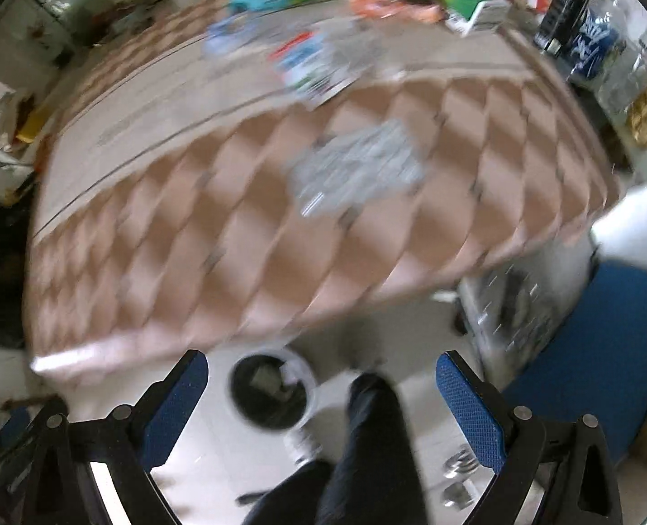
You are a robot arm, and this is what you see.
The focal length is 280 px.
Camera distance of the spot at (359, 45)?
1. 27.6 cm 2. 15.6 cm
1

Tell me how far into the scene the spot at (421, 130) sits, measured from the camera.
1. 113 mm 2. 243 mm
2

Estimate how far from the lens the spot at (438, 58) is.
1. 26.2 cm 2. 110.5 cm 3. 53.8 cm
1

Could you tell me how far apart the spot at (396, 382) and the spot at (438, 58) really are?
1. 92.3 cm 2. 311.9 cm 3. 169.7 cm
1

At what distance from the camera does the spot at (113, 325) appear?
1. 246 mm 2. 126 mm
1

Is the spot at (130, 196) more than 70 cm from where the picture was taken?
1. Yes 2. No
2

